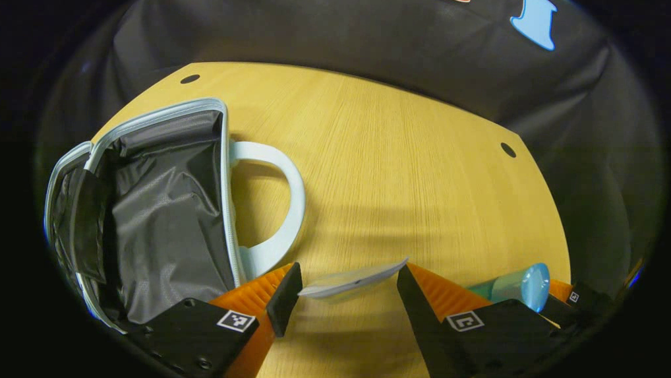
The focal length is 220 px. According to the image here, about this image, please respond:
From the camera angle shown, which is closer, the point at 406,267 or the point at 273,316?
the point at 273,316

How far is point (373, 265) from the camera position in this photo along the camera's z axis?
0.192 meters

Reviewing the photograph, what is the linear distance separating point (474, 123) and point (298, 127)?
1.329ft

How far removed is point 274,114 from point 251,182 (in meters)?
0.142

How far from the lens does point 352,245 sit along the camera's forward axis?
200 millimetres

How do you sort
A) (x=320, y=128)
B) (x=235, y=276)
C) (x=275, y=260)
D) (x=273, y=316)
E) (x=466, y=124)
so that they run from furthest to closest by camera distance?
(x=466, y=124) → (x=320, y=128) → (x=275, y=260) → (x=235, y=276) → (x=273, y=316)

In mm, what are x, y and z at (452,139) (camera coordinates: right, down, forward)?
(215, -103, 336)

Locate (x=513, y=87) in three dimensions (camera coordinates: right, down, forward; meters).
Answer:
(0.397, -0.260, 0.293)

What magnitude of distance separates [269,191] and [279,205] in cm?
2.4

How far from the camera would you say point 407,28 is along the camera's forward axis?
28.4 cm

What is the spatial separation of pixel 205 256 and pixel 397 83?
20.11 inches

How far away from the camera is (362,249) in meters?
0.199

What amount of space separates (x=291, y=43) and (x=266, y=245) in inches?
18.87

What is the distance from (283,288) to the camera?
0.351 feet

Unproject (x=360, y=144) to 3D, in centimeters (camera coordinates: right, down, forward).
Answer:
(3.4, -7.1, 28.8)

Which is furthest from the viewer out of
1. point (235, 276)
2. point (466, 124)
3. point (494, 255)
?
point (466, 124)

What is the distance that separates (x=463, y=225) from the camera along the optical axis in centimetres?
22.9

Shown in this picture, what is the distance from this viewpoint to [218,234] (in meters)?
0.182

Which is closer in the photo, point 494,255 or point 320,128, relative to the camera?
point 494,255

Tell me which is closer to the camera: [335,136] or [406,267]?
[406,267]

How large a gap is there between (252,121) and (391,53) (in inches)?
13.04

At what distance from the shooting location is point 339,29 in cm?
31.5

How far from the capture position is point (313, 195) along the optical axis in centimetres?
23.0
